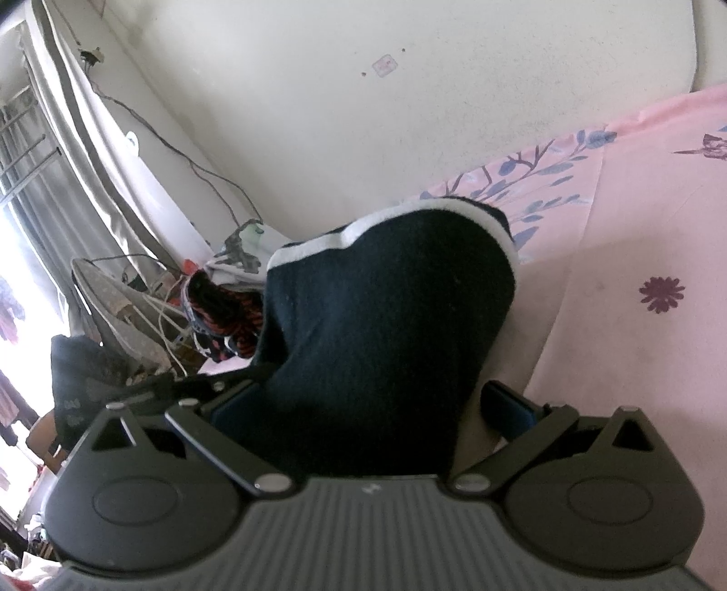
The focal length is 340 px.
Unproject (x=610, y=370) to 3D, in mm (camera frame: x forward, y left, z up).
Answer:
(122, -103, -28)

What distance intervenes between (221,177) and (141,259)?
57.3 cm

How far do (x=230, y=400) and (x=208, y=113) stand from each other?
0.81 meters

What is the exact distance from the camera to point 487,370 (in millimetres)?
174

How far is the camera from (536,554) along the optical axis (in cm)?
3.7

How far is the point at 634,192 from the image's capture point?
19.9 centimetres

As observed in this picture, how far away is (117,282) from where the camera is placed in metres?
0.72

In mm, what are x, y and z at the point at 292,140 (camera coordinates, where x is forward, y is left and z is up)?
(598, 161, 324)

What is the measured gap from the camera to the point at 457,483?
0.06 meters

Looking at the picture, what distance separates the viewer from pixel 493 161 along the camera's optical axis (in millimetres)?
433

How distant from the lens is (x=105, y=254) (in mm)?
1585

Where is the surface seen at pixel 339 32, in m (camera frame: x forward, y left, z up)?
(0.384, 0.052, 0.408)

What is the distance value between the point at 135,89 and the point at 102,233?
1.36 meters

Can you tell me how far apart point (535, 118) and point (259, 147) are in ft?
1.82

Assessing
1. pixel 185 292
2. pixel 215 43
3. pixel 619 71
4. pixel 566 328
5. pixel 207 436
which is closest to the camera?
pixel 207 436

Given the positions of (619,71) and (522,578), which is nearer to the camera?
(522,578)

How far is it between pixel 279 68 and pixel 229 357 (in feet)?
1.67

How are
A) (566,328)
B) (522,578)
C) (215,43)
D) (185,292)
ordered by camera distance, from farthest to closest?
(215,43)
(185,292)
(566,328)
(522,578)

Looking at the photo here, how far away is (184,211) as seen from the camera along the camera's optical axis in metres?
0.74

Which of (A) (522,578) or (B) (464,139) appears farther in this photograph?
(B) (464,139)

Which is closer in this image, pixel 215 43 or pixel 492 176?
pixel 492 176

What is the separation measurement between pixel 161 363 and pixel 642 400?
3.019 ft

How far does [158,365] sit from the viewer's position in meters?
0.74
